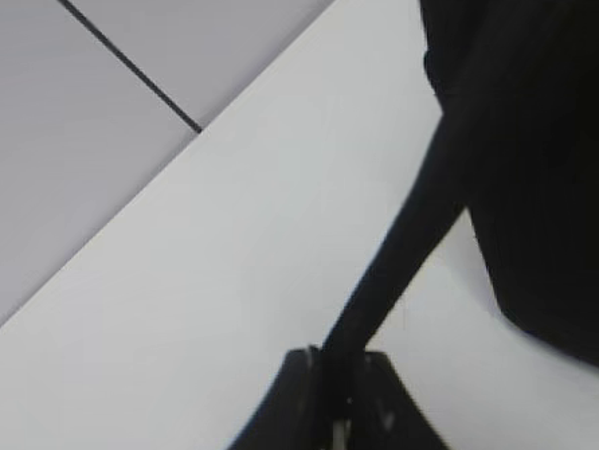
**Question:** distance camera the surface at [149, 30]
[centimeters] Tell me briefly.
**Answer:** The surface at [149, 30] sits 45.7cm from the camera.

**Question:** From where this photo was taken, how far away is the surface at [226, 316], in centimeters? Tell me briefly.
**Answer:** The distance between the lens and the surface at [226, 316] is 40.1cm.

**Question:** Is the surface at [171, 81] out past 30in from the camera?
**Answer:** no

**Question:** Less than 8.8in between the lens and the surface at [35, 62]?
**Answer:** no

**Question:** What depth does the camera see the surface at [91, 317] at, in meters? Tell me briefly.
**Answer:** In this image, the depth of the surface at [91, 317] is roughly 0.469m.

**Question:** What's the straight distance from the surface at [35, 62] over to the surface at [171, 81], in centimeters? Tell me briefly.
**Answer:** The distance from the surface at [35, 62] to the surface at [171, 81] is 9.1cm.

